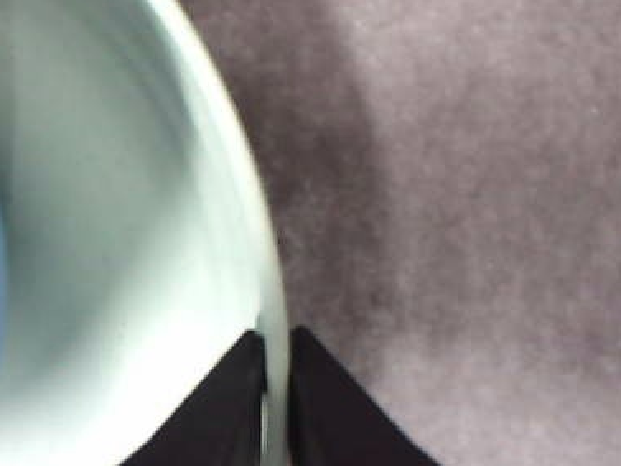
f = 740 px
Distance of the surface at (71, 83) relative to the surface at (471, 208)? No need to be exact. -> 8 cm
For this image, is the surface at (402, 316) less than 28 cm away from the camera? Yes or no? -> yes
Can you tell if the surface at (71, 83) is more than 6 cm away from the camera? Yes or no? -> yes
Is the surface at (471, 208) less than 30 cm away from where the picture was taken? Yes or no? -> yes
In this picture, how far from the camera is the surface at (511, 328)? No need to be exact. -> 13 cm
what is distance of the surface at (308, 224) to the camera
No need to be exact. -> 14 cm
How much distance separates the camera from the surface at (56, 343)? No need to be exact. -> 15 cm
